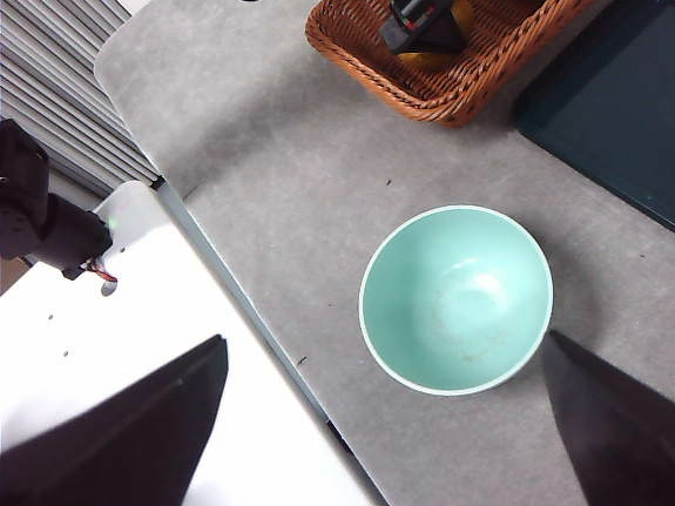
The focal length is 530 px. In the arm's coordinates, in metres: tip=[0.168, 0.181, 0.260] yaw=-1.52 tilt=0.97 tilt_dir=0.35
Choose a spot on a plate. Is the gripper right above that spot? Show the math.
Plate: pixel (657, 120)
Going straight down, the gripper lands at: (539, 467)
Error right in the picture ~ 0.113 m
Error up in the picture ~ 0.219 m
Picture right, in the arm's axes = (cos(yaw), sin(yaw)) = (cos(-1.52), sin(-1.52)) = (0.051, -0.999)
Picture up, in the arm's axes = (-sin(yaw), cos(yaw)) = (0.999, 0.051)
Move = error right * picture right + error up * picture up = 0.113 * (0.051, -0.999) + 0.219 * (0.999, 0.051) = (0.225, -0.102) m
New position = tip + move = (0.168, 0.181) + (0.225, -0.102) = (0.393, 0.079) m
Length of the move = sqrt(0.225**2 + (-0.102)**2) = 0.247 m
Lined up (within 0.02 m)? 0.247 >= 0.02, so no
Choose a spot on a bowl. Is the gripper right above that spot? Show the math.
Bowl: pixel (456, 296)
Going straight down, the gripper lands at: (539, 467)
Error right in the picture ~ -0.041 m
Error up in the picture ~ 0.109 m
Picture right, in the arm's axes = (cos(yaw), sin(yaw)) = (cos(-1.52), sin(-1.52)) = (0.051, -0.999)
Picture up, in the arm's axes = (-sin(yaw), cos(yaw)) = (0.999, 0.051)
Move = error right * picture right + error up * picture up = -0.041 * (0.051, -0.999) + 0.109 * (0.999, 0.051) = (0.107, 0.047) m
New position = tip + move = (0.168, 0.181) + (0.107, 0.047) = (0.275, 0.228) m
Length of the move = sqrt(0.107**2 + 0.047**2) = 0.117 m
Lined up (within 0.02 m)? 0.117 >= 0.02, so no
